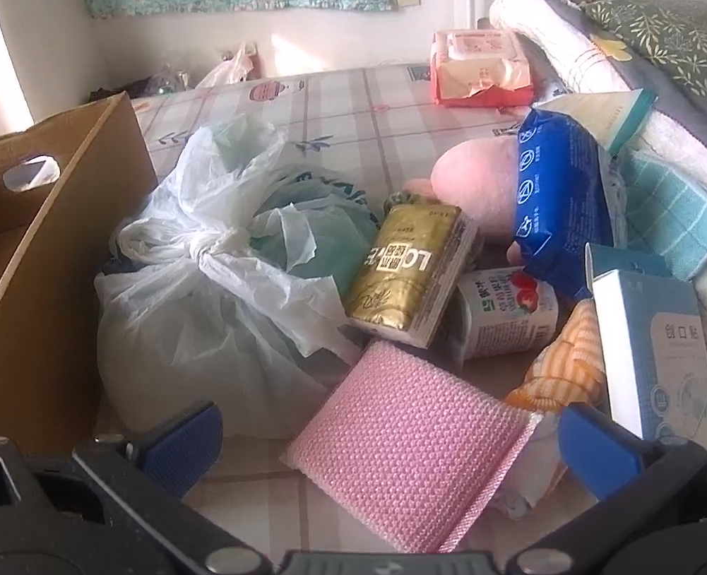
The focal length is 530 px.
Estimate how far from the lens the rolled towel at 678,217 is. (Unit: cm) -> 30.3 cm
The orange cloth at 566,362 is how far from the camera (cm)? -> 25.8 cm
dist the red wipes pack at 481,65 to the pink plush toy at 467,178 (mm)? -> 262 mm
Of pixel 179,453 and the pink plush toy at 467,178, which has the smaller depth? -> Pixel 179,453
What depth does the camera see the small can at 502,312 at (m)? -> 0.283 m
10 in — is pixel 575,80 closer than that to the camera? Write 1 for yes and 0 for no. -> 0
